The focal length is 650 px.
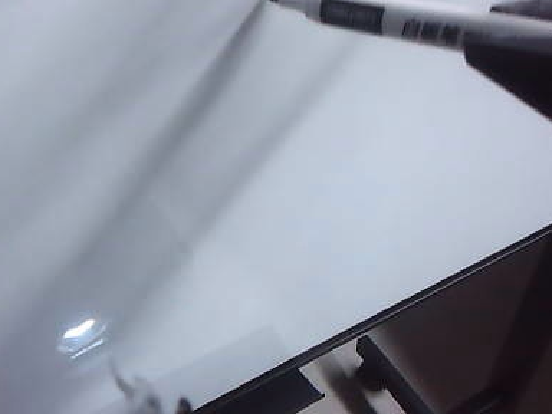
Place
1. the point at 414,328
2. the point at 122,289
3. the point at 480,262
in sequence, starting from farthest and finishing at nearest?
the point at 414,328 > the point at 480,262 > the point at 122,289

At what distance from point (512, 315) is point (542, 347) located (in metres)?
0.05

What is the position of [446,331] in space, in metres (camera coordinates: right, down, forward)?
(0.308, 0.225, 1.237)

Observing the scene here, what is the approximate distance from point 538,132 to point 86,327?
35.4cm

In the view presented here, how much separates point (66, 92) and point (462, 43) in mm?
154

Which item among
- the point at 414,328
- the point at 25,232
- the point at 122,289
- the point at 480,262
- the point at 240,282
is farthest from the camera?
the point at 414,328

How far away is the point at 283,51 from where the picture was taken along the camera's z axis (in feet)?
1.02

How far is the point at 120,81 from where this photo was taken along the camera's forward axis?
0.27 metres

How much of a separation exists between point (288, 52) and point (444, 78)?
126 millimetres

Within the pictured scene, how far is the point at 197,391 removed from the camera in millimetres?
469

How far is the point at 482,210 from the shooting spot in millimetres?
533

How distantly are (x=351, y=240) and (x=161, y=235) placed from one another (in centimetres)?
15.7

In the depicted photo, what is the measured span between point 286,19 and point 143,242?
13.6 cm

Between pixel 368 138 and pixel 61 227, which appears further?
pixel 368 138

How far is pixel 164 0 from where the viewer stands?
0.26 metres

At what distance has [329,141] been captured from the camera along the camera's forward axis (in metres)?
0.37

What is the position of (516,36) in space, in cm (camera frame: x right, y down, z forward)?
(7.8, -5.6, 21.6)

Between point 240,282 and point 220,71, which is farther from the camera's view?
point 240,282

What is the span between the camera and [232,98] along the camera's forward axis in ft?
1.02

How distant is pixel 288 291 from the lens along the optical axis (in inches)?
17.79

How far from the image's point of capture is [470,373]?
1046 millimetres

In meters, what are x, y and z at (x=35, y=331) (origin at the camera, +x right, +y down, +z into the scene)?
(-0.126, 0.065, 0.338)

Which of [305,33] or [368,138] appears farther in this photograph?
[368,138]
